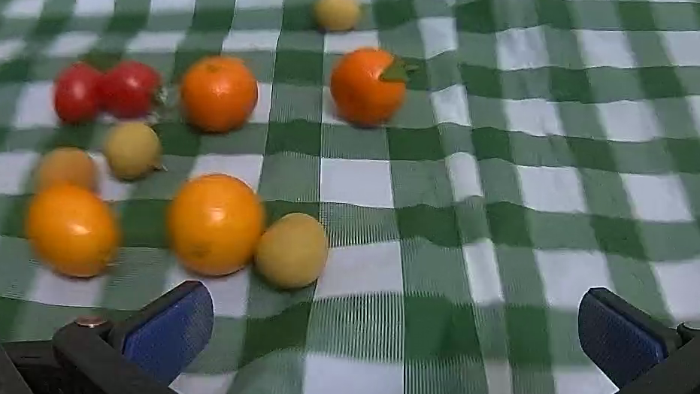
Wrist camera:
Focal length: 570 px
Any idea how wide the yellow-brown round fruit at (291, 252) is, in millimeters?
26 millimeters
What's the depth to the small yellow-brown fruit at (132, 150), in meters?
0.238 meters
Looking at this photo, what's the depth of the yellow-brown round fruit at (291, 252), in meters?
0.205 meters
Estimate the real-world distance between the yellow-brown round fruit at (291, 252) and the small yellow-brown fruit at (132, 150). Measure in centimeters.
9.6 centimeters
